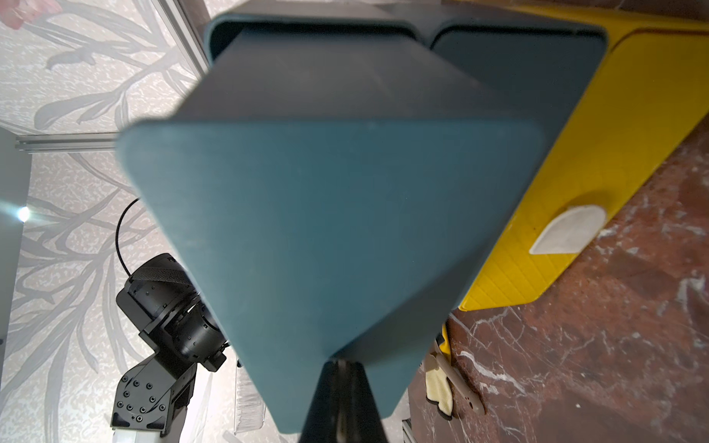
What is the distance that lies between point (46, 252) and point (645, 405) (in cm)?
108.1

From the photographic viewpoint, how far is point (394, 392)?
122 millimetres

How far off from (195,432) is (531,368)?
2.429ft

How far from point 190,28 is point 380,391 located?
21.79 inches

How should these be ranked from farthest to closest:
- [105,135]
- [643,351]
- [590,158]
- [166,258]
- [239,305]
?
[105,135]
[166,258]
[643,351]
[590,158]
[239,305]

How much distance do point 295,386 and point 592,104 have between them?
0.171 m

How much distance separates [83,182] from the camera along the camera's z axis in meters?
0.669

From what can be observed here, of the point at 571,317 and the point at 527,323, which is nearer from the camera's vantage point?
the point at 571,317

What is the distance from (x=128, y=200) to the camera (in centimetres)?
67.9

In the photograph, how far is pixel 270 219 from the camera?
53mm

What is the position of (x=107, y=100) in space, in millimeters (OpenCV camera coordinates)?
(-561, -256, 559)

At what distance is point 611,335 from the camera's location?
0.185 metres

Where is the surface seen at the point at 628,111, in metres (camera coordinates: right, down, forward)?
(0.125, -0.047, 0.126)

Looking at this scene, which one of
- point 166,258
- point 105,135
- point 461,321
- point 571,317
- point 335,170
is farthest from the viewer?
point 105,135

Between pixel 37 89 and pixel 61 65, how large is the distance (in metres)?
0.115

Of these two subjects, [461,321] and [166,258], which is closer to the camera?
[166,258]

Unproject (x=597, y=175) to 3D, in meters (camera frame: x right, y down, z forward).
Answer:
(0.132, -0.023, 0.149)

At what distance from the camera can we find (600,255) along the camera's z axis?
189mm

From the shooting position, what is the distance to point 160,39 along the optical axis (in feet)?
1.476

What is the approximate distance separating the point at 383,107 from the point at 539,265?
0.205 m

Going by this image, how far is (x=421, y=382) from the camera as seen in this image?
526 millimetres

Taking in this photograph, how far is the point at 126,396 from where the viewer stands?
263 millimetres
